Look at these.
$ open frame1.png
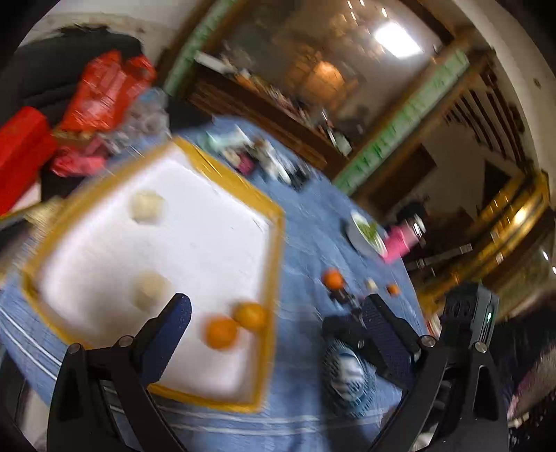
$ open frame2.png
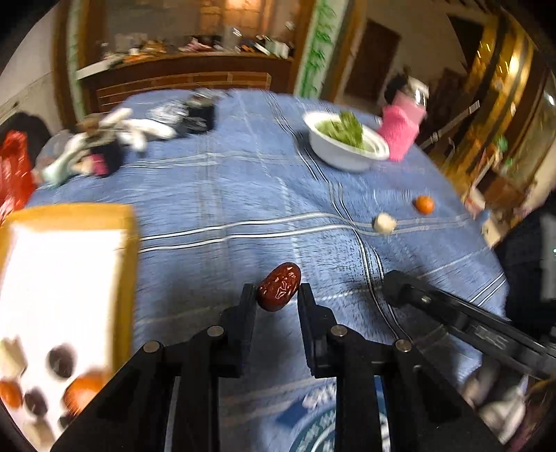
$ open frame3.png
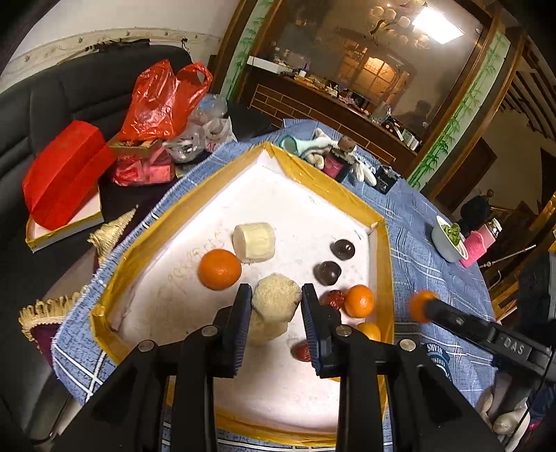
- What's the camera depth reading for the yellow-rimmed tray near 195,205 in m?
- 0.195 m
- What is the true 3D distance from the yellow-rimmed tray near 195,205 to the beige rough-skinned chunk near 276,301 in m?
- 0.131 m
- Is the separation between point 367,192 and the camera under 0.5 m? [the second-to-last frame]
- yes
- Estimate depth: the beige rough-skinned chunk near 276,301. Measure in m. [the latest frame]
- 0.112 m
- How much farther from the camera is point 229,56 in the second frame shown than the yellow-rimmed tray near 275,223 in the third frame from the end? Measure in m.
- 0.369 m
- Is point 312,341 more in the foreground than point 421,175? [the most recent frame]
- yes
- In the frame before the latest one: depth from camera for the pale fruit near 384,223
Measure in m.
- 0.247 m
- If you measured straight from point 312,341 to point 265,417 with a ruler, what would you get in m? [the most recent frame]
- 0.105 m
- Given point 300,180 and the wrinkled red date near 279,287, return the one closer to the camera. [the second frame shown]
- the wrinkled red date near 279,287
